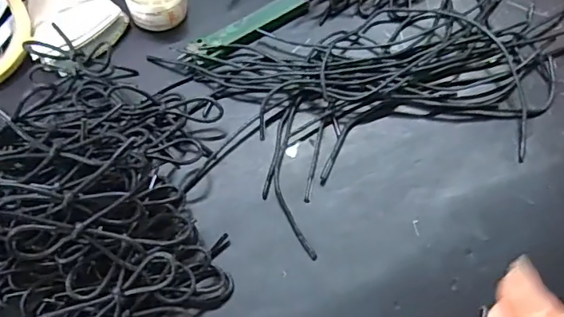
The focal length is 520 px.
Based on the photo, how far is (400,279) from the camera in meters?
0.295

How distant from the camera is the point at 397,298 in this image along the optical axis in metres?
0.289

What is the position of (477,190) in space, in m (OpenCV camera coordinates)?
(0.120, 0.020, 0.322)

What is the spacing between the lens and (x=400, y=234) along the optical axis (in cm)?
31.0

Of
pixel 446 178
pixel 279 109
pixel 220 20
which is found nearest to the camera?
pixel 446 178

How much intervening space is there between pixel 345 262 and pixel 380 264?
0.020 metres

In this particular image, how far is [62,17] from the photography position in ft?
1.246

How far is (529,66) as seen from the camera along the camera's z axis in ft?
1.204

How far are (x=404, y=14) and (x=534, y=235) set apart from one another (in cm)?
18.8

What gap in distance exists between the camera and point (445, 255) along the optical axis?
302 millimetres

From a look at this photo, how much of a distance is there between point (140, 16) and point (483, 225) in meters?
0.278

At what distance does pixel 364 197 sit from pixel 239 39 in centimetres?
15.1

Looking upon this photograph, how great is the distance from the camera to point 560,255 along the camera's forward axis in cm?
30.3

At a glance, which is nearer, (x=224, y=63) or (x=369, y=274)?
(x=369, y=274)

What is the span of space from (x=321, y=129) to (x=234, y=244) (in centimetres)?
9.6

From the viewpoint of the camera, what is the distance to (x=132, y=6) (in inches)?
14.95

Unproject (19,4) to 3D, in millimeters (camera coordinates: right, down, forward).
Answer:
(-199, -117, 379)

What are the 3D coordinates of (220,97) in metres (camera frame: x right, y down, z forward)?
(-0.045, -0.044, 0.369)

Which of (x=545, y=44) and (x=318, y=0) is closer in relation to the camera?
(x=545, y=44)

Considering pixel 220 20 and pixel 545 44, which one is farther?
pixel 220 20

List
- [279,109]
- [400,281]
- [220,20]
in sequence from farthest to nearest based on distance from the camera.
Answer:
1. [220,20]
2. [279,109]
3. [400,281]

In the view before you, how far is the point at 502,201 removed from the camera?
12.50 inches

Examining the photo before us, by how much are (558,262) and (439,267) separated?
0.068 metres
